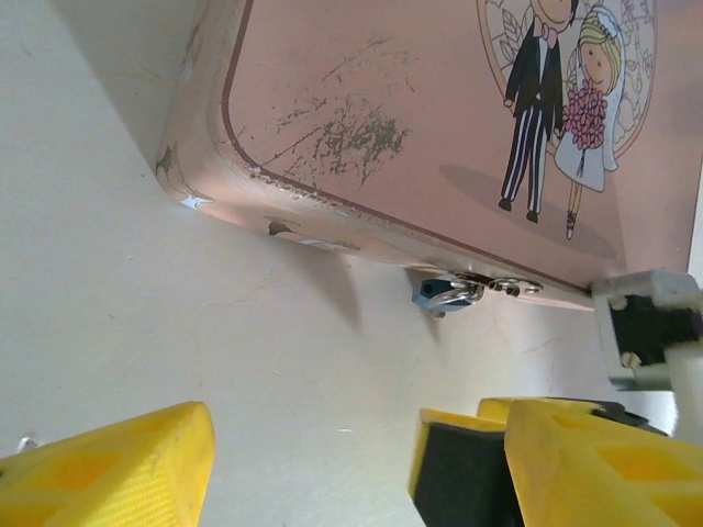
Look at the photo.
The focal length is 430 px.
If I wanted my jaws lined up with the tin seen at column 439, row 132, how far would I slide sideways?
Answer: Right: 2 centimeters
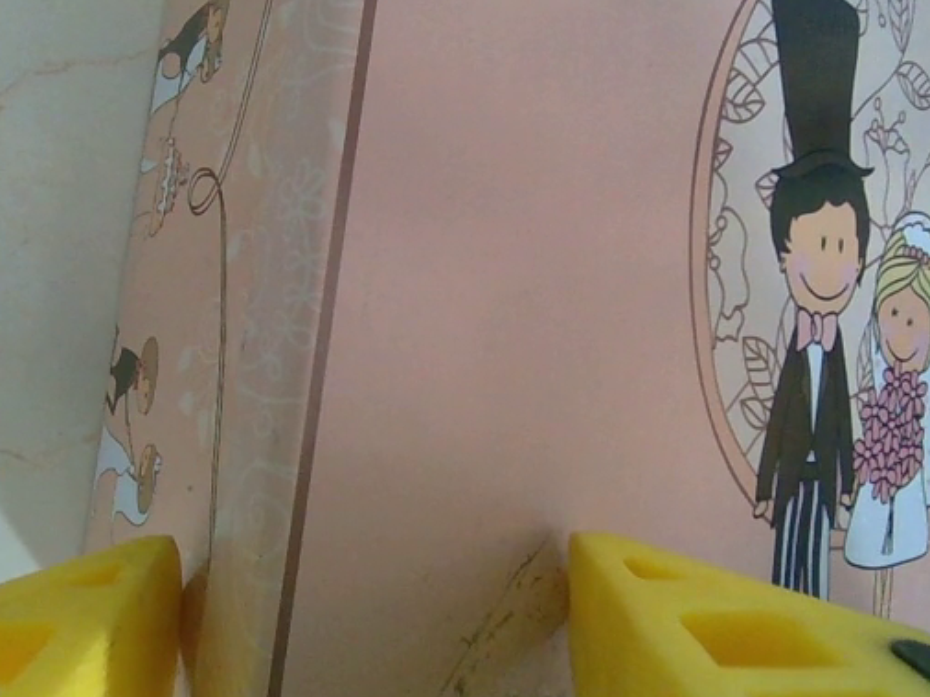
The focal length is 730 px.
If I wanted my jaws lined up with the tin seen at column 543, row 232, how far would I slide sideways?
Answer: Right: 2 centimeters
